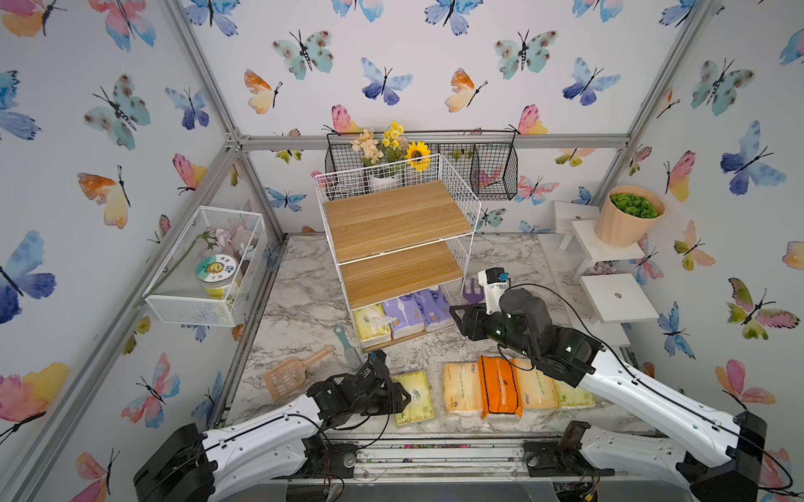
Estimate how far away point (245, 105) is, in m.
0.89
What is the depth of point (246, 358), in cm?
93.2
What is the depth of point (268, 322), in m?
1.00
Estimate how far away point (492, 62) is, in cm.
81.1
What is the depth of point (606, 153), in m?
1.00
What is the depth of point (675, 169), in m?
0.81
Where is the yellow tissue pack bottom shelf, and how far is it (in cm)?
(372, 322), 90.9 cm
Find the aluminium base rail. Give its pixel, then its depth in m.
(502, 462), 0.759 m
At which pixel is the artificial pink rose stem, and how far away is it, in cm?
(239, 241), 80.0 cm
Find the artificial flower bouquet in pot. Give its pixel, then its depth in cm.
(385, 154), 86.5 cm
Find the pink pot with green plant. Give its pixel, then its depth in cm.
(627, 215), 79.0 cm
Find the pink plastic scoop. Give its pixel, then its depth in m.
(289, 376), 0.888 m
